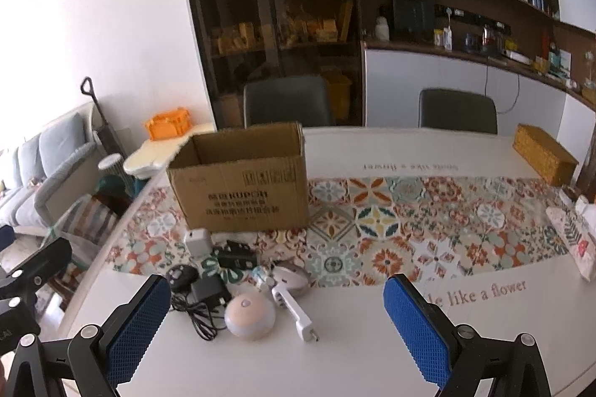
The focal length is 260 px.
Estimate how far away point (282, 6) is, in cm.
106.4
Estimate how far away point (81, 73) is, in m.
1.568
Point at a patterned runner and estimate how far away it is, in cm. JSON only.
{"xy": [420, 233], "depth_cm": 42.7}
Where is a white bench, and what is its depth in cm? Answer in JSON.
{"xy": [357, 355], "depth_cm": 28.4}
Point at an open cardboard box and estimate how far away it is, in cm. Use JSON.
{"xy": [244, 187], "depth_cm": 41.7}
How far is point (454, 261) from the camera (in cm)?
36.4
